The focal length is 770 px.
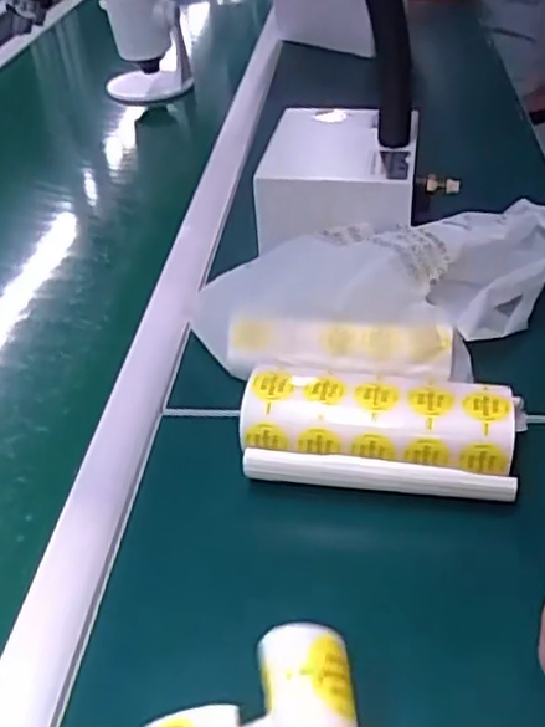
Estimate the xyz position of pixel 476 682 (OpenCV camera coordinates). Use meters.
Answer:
(0.105, 0.163, 0.394)

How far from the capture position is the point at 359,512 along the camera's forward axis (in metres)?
0.498

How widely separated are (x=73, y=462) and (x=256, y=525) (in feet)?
0.429

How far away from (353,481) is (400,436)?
4.1 cm

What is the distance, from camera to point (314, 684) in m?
0.249

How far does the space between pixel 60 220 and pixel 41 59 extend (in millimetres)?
348

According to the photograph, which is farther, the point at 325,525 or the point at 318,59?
the point at 318,59

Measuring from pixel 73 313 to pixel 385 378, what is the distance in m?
0.303

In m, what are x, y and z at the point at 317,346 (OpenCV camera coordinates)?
(0.032, -0.013, 0.549)

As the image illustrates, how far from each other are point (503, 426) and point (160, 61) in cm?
82.9

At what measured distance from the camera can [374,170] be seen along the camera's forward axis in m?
0.606

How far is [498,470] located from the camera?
1.445 feet

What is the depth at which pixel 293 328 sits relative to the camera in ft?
1.817

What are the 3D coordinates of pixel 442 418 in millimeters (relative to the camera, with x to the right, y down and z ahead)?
(99, 32, 444)

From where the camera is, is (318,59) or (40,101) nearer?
(318,59)

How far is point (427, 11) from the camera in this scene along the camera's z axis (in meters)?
1.345

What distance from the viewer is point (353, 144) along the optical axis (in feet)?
2.134

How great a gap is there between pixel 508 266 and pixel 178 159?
26.84 inches

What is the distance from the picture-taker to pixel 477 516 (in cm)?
45.5

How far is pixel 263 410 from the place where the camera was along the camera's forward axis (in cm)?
46.6

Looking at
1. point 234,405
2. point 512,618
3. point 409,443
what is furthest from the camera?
point 234,405

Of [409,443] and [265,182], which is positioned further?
[265,182]

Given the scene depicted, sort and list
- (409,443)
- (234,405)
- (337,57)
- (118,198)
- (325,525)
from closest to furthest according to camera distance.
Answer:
(409,443) < (325,525) < (234,405) < (337,57) < (118,198)
